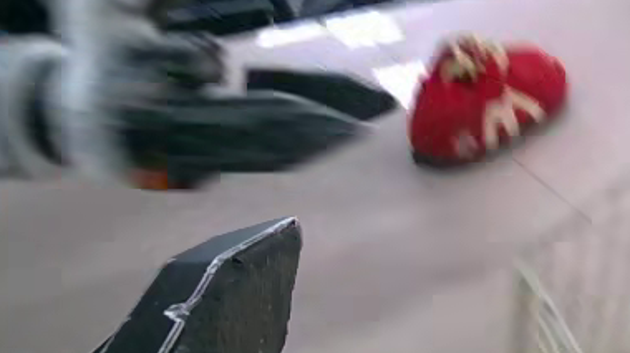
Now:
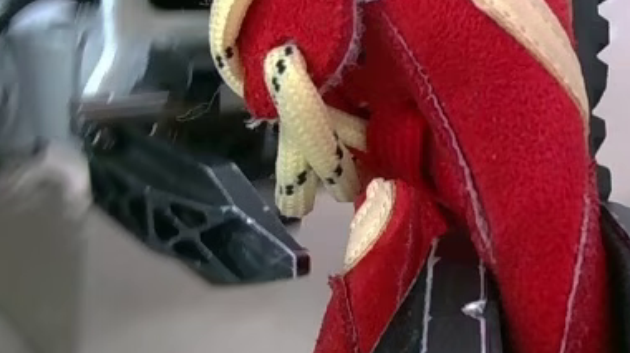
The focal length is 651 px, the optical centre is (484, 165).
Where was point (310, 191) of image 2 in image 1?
moved
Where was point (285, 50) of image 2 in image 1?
moved
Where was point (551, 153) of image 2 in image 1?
moved
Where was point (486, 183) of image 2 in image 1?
moved
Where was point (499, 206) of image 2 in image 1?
moved
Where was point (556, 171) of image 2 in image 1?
moved
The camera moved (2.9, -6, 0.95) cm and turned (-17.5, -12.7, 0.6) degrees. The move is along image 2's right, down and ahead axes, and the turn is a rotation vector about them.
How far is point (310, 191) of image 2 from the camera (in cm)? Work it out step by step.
Match in image 1: it moved, so can't triangulate
Depth by eye ≈ 10.4 cm
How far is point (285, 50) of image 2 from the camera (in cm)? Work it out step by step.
Match in image 1: it moved, so can't triangulate
Depth by eye ≈ 8.8 cm
